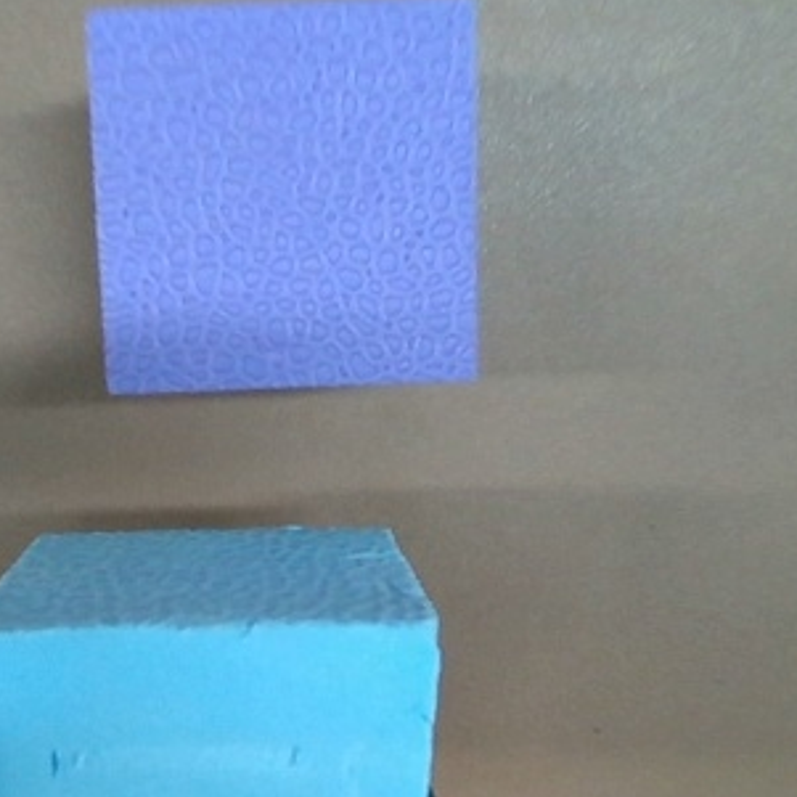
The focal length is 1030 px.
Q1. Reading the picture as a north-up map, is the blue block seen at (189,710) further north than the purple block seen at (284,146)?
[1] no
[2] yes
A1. 1

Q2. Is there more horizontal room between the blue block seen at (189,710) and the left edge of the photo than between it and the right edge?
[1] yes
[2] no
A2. 2

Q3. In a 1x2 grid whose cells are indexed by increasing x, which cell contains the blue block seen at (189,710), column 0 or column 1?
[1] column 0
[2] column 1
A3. 1

